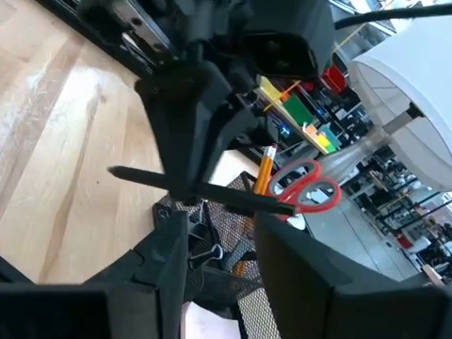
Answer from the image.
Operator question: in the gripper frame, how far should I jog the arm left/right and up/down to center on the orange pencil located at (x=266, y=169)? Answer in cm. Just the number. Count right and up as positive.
[7.5, -6.4]
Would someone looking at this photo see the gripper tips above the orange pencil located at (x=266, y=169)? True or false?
false
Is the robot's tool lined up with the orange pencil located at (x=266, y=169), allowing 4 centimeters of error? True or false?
false
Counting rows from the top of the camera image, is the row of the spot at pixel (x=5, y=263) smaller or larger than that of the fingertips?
larger
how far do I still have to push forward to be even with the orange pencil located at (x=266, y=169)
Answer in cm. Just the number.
23.0
